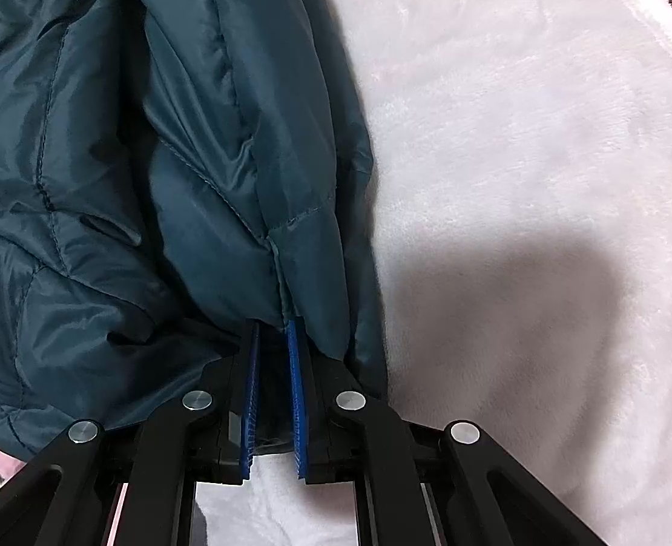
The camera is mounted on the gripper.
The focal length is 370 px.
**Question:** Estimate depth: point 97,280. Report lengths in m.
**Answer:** approx. 0.105 m

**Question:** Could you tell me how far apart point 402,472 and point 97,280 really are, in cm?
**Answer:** approx. 10.7 cm

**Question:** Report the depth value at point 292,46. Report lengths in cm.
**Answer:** approx. 11.8 cm

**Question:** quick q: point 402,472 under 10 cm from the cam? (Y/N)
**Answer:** Y

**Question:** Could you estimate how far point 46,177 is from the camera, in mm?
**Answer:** approx. 102 mm

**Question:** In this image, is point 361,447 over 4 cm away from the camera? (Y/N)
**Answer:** Y

